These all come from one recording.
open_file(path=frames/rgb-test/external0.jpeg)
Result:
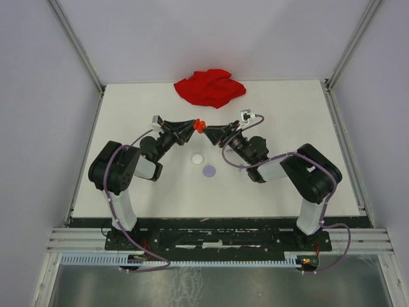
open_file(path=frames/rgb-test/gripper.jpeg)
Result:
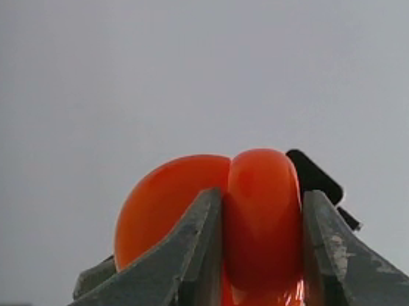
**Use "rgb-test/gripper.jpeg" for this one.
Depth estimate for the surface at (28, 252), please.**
About 799 mm

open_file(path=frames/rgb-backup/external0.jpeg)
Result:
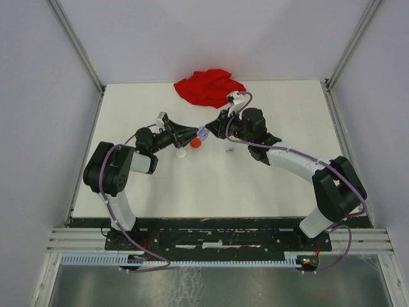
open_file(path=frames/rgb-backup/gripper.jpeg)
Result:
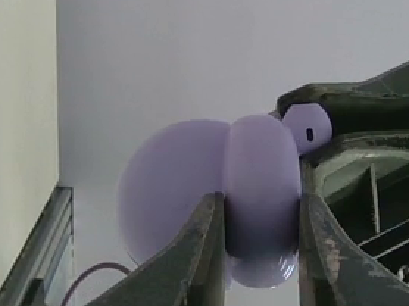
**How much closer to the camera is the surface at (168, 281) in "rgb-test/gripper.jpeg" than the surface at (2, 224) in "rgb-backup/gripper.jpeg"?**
469 mm

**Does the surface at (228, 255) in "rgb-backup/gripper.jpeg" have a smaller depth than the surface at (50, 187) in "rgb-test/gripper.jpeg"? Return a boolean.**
True

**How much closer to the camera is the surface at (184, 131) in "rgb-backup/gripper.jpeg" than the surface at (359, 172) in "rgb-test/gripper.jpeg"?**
707 mm

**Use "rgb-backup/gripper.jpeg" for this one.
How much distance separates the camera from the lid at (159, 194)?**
About 155 mm

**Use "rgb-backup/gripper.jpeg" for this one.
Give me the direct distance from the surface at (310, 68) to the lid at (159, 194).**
About 686 mm

